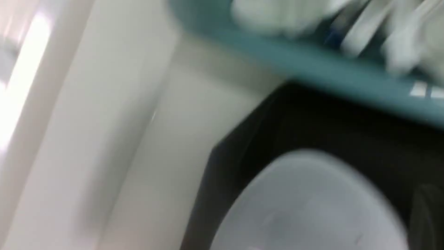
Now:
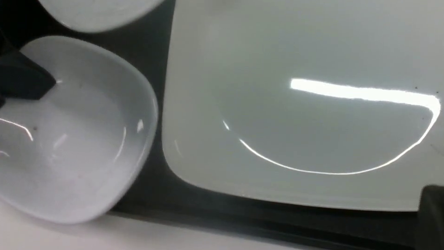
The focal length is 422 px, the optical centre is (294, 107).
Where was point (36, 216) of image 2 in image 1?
out of view
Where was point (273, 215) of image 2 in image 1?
out of view
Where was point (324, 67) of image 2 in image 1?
out of view
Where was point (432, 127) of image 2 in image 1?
out of view
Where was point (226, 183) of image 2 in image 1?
out of view
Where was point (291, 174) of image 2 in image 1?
out of view
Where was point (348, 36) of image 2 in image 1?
out of view
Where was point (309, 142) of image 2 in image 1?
out of view
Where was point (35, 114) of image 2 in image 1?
out of view
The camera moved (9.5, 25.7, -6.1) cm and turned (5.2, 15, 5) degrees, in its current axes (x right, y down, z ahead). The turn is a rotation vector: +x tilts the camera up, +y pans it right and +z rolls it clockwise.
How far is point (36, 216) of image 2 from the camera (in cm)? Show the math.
Same point in image 1: out of view, so can't triangulate
Depth by eye ≈ 31.4 cm
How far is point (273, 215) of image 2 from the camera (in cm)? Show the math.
Same point in image 1: out of view, so can't triangulate
Depth by eye ≈ 30.8 cm
